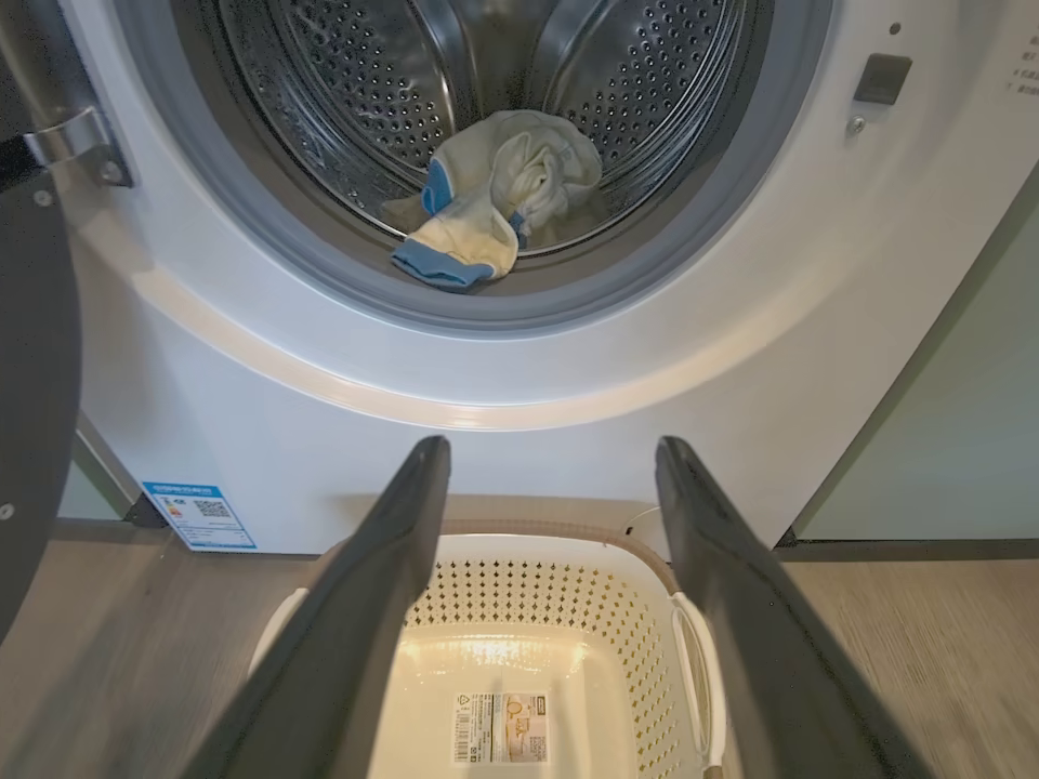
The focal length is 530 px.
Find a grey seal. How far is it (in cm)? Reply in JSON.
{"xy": [560, 314], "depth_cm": 35.4}
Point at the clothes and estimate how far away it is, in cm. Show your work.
Position in the image: (499, 205)
Endpoints: (439, 147), (527, 238)
Apparent size = √((527 - 439)² + (238 - 147)²) = 127 px
True size ≈ 10.2 cm
Distance = focal length × true size / apparent size = 530 × 10.2 / 127 = 42.6 cm
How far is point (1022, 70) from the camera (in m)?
0.235
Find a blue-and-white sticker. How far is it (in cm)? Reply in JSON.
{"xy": [196, 517], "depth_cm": 49.2}
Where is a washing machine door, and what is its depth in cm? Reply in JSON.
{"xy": [17, 358], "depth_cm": 23.8}
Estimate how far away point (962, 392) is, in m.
0.388
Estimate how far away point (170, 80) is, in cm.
24.9
